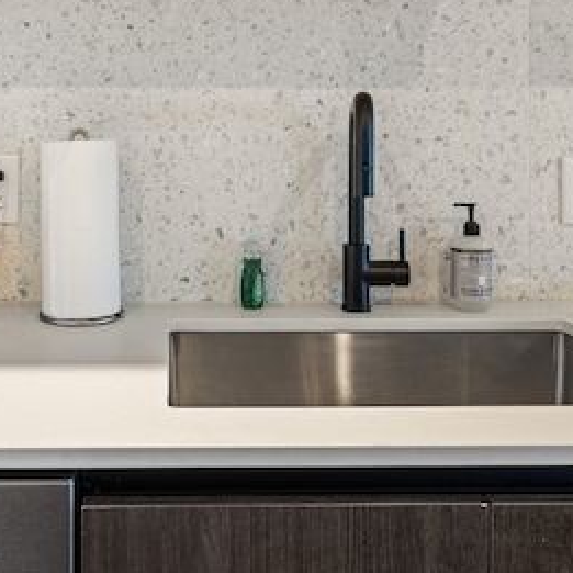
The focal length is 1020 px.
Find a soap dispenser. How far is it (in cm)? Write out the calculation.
Location: (470, 266)
Edge pixels: (468, 203), (470, 310)
Apparent size = sqrt((470 - 468)^2 + (310 - 203)^2) = 107 px
Physical size: about 17.1 cm
Depth = focal length * physical size / apparent size = 1020 * 17.1 / 107 = 163.0 cm
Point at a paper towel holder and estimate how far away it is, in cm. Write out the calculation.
Location: (62, 233)
Edge pixels: (77, 128), (82, 326)
Apparent size = sqrt((82 - 77)^2 + (326 - 128)^2) = 198 px
Physical size: about 30.1 cm
Depth = focal length * physical size / apparent size = 1020 * 30.1 / 198 = 155.1 cm
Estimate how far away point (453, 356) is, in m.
1.586
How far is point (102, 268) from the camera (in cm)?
155.6
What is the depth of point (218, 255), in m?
1.697
